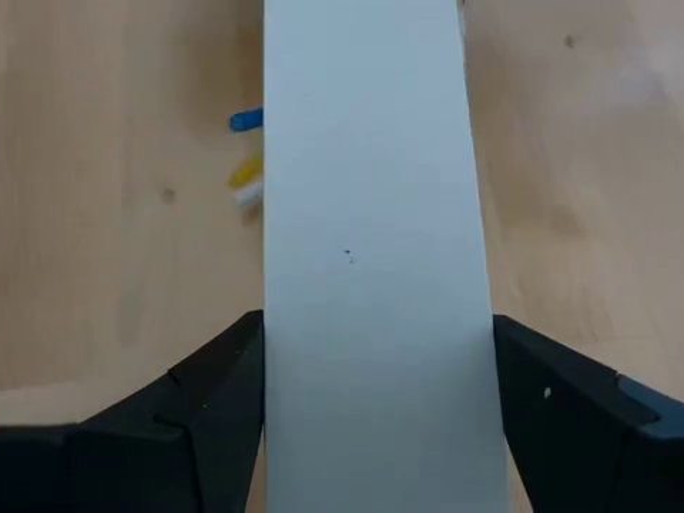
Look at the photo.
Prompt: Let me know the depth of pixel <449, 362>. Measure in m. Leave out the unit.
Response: 0.096

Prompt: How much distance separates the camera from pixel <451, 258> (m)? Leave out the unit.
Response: 0.101

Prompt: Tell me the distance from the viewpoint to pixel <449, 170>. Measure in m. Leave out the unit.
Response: 0.105

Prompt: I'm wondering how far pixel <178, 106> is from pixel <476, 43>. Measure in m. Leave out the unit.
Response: 0.131

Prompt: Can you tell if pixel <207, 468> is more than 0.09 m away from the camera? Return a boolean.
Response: false

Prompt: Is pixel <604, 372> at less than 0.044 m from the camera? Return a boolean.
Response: false

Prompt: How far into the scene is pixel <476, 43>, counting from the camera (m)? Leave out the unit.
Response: 0.207

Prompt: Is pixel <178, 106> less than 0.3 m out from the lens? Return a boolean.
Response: true

